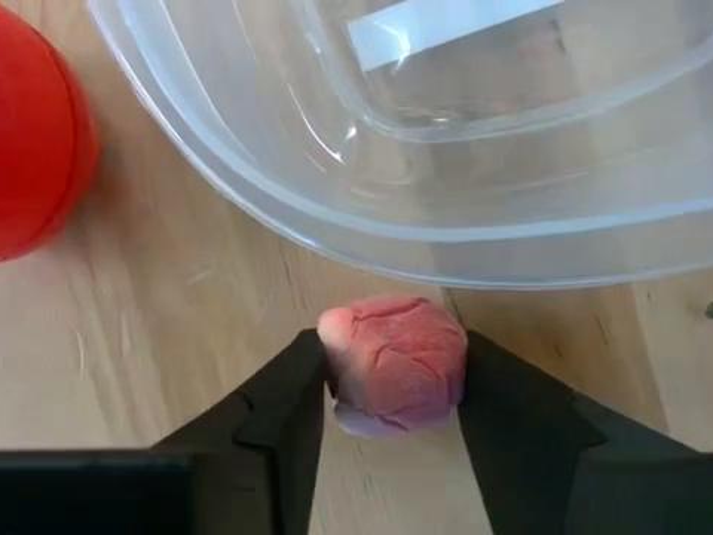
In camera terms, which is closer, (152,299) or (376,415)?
(376,415)

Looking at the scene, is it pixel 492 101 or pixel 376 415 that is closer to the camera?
pixel 376 415

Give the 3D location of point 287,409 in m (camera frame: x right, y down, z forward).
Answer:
(-0.010, 0.020, 0.069)

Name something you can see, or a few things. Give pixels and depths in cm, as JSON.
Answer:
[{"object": "small pink toy fruit", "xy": [394, 361], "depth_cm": 9.2}]

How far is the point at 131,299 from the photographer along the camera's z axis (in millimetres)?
113

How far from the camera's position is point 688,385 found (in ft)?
0.364

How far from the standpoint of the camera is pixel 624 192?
4.42 inches

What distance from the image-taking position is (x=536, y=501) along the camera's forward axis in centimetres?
6.9

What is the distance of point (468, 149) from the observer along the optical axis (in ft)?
0.370

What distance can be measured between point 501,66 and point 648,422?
90mm

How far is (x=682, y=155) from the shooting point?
0.112 metres

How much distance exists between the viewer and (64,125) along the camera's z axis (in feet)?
0.313

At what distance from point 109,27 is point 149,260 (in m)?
0.057

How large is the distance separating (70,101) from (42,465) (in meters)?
0.086

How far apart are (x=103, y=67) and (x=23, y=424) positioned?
0.087 meters

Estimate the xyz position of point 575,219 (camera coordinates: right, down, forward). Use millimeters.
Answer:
(51, -11, 112)

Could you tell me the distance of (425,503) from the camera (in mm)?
111
